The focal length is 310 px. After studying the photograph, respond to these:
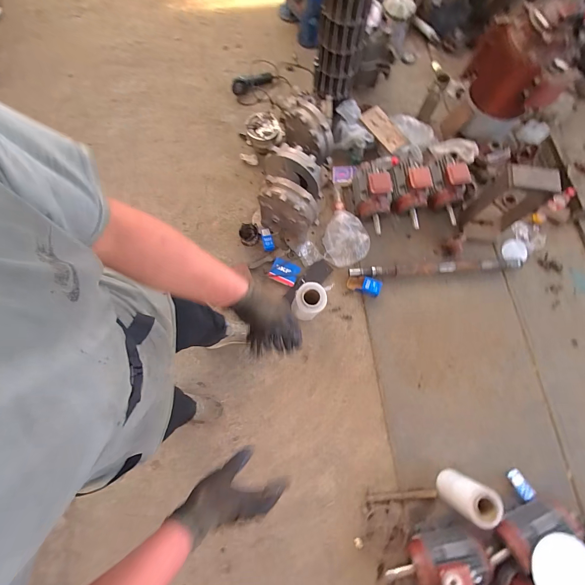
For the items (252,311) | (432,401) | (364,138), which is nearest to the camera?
(252,311)

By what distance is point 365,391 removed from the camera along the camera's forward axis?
144.2 cm

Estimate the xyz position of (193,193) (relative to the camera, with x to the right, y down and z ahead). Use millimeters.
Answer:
(-533, -533, 1659)

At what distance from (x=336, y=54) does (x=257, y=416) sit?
1.791 meters

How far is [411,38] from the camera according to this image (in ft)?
7.182

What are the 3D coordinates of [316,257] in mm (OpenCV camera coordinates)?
(127, -182, 1602)

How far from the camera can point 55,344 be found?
279 millimetres

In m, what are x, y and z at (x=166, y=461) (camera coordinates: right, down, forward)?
(-0.548, 0.739, 1.343)

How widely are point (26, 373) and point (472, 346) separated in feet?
5.495

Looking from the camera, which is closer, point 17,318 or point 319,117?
point 17,318

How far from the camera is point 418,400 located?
1.438 m

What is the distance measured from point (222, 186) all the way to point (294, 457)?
1.456 meters

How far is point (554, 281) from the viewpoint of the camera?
1588 millimetres

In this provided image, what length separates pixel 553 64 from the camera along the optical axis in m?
1.382

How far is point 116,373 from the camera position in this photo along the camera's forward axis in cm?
39.4

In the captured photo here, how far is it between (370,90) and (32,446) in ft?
7.376

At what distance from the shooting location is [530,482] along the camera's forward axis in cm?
130.0

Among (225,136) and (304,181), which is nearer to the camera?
(304,181)

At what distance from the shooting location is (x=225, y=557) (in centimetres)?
126.0

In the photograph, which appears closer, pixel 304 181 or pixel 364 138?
pixel 304 181

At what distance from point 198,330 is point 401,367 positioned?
1.024 metres

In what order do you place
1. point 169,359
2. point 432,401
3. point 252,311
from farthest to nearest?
point 432,401
point 169,359
point 252,311

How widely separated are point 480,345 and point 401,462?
2.202 feet
